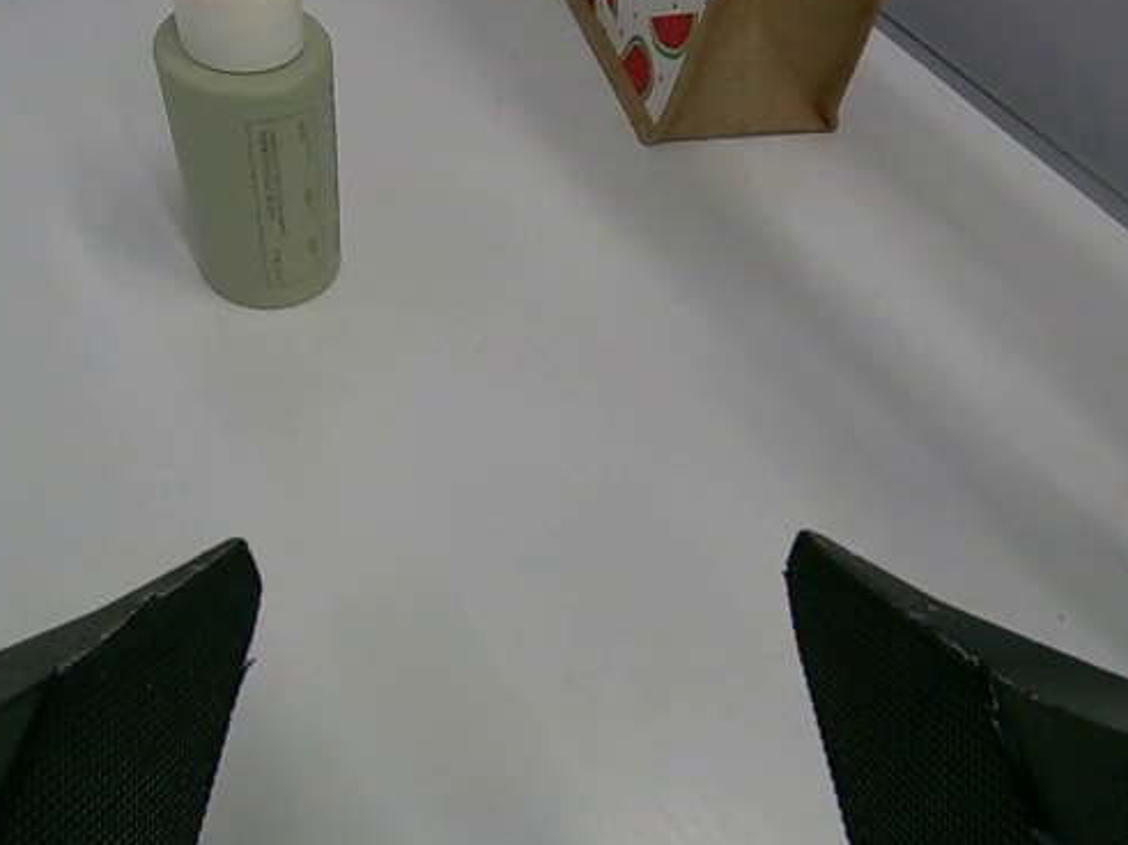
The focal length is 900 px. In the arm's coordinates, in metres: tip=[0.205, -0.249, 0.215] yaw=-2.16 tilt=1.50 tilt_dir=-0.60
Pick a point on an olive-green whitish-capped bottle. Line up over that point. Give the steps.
Olive-green whitish-capped bottle: pixel (253, 136)
Going straight down, the gripper lands at: (443, 833)
Offset right in the image ≈ -0.090 m
Offset up in the image ≈ 0.223 m
Image right, in the arm's axes = (cos(yaw), sin(yaw)) = (cos(-2.16), sin(-2.16)) = (-0.556, -0.831)
Image up, in the arm's axes = (-sin(yaw), cos(yaw)) = (0.831, -0.556)
Move = offset right × image right + offset up × image up = -0.090 × (-0.556, -0.831) + 0.223 × (0.831, -0.556) = (0.235, -0.049) m
Goal = tip + move = (0.205, -0.249) + (0.235, -0.049) = (0.440, -0.298) m
Length of the move = √(0.235² + (-0.049)²) = 0.240 m
Lined up before the move (within 0.02 m)? 0.240 ≥ 0.02, so no
